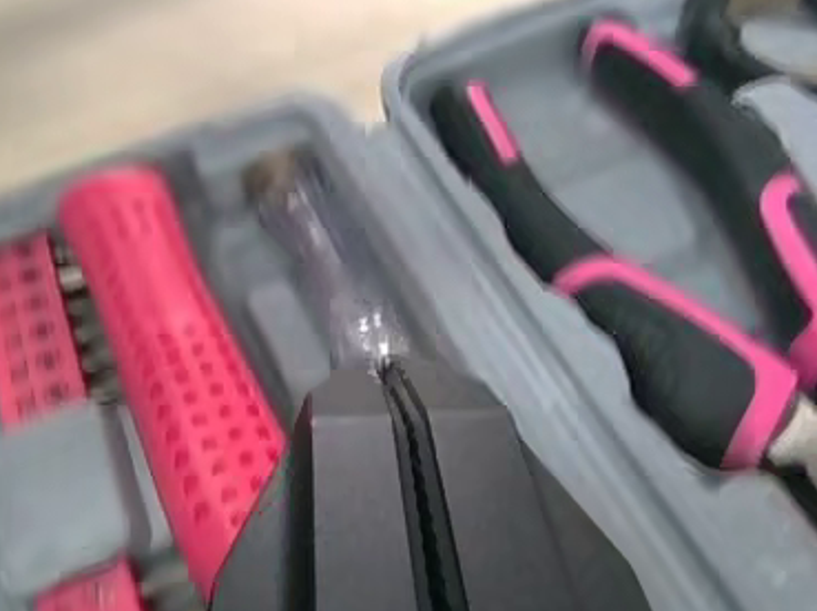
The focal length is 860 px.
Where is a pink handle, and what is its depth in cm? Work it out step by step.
Location: (213, 441)
Edge pixels: (127, 395), (239, 354)
Apparent size = √((239 − 127)² + (395 − 354)²) = 119 px
True size ≈ 2.1 cm
Distance = focal length × true size ÷ apparent size = 860 × 2.1 ÷ 119 = 15.2 cm
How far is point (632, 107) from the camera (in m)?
0.19
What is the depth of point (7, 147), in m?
0.24
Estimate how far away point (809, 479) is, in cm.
13.2
